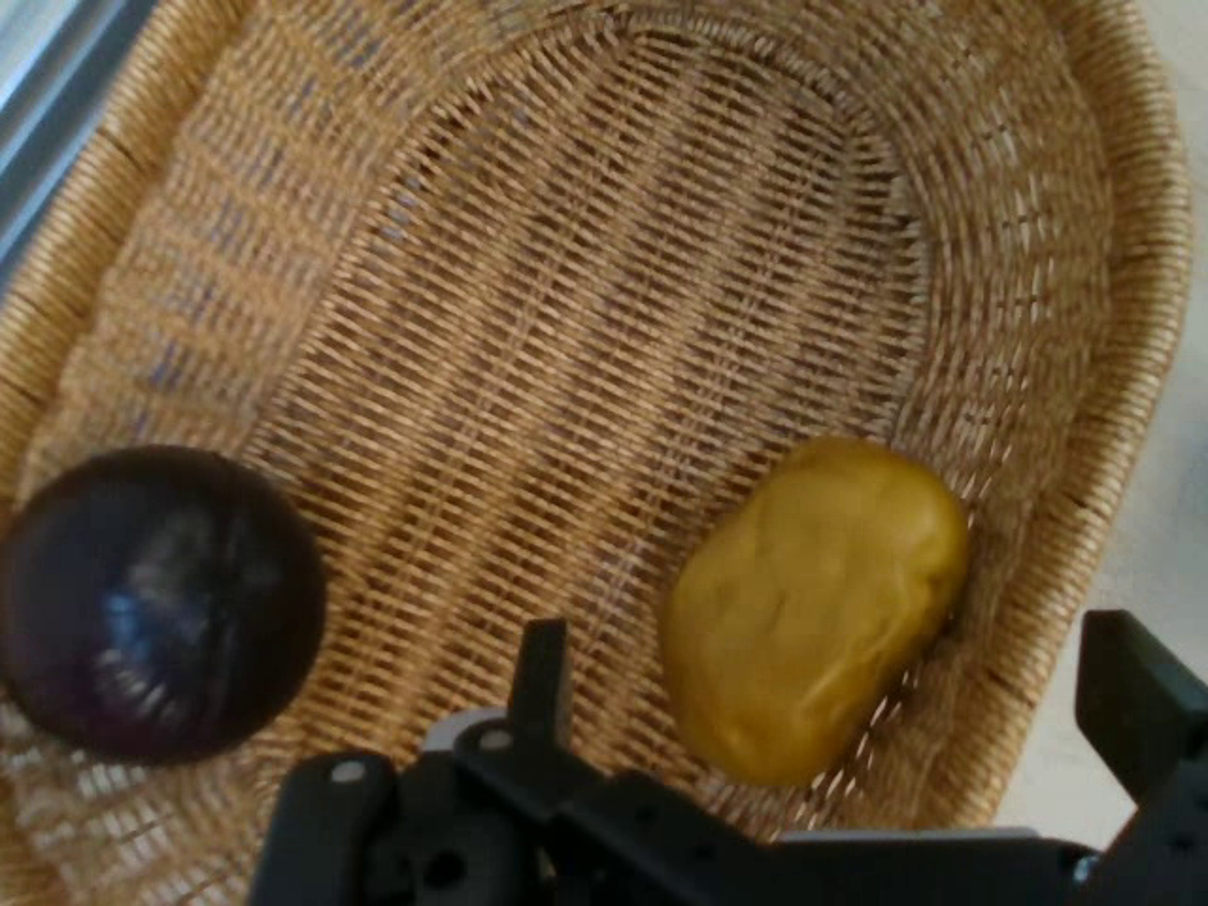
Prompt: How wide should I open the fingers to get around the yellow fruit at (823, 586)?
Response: 2.2 inches

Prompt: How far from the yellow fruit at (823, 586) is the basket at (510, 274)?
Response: 5.4 inches

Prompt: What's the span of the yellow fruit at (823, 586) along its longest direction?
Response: 3.6 inches

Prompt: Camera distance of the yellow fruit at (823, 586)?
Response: 10.6 inches

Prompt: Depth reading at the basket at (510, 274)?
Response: 13.5 inches

